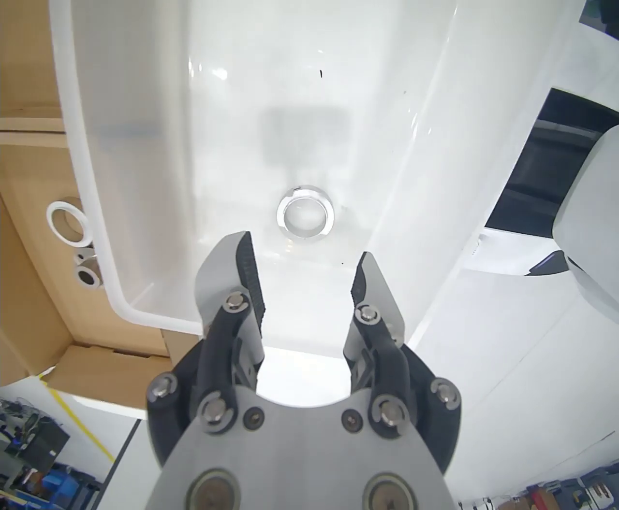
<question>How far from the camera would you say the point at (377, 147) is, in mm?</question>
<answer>179</answer>
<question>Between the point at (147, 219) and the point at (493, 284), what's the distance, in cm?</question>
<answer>136.8</answer>
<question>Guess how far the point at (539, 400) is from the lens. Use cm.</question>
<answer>159.7</answer>
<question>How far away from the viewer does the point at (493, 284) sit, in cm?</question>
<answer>105.8</answer>
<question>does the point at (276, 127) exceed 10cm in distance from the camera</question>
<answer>yes</answer>
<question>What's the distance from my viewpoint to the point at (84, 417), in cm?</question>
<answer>200.9</answer>
